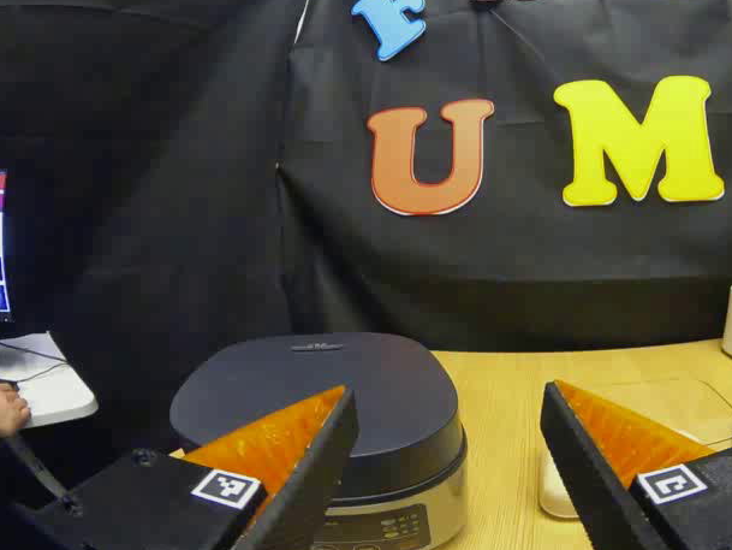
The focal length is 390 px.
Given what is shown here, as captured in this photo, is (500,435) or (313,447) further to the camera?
(500,435)

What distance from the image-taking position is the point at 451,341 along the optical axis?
809 mm

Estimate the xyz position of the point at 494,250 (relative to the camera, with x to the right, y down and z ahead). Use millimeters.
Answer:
(249, -51, 715)

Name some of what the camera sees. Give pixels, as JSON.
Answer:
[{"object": "rice cooker", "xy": [390, 407]}]

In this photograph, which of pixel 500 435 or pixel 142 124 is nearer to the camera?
pixel 500 435

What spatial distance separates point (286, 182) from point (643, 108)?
0.854 metres

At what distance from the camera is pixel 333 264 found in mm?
932

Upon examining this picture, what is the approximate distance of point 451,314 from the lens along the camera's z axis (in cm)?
79.2

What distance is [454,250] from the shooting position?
2.483ft

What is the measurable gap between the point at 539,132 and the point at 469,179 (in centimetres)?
17.9

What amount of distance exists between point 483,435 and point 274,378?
11.97 inches

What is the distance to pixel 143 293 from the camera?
80.3 centimetres

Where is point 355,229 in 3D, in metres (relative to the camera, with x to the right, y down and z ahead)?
(-0.026, -0.115, 0.860)

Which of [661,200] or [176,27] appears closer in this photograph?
[661,200]

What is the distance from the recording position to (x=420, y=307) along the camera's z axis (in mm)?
822

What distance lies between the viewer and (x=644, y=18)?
0.453 m

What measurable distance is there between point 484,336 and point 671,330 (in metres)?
0.396

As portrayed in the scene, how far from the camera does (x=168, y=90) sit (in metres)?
0.764
